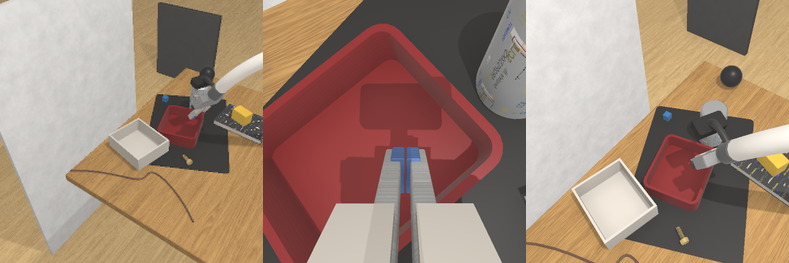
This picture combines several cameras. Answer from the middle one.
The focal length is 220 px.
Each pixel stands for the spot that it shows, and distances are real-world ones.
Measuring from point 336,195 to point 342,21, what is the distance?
175mm

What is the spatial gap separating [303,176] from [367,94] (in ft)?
0.303

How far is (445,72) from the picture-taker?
0.199 m

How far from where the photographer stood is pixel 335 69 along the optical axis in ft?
0.570

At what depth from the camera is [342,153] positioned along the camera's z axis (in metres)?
0.196

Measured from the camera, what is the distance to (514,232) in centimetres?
16.3

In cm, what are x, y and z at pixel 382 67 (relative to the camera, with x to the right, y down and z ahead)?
(-1.1, -6.1, 20.7)

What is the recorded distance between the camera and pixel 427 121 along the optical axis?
0.189 m

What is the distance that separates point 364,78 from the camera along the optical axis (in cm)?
20.8

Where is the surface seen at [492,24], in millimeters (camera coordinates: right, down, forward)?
(94, -103, 201)

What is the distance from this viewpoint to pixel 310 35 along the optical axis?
0.233 metres

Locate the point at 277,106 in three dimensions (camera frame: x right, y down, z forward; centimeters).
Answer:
(-8.6, -1.9, 16.8)

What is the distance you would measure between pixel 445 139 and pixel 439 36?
0.103 m

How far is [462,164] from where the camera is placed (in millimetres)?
177

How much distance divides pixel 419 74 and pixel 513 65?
7.5cm

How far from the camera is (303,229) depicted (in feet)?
0.569
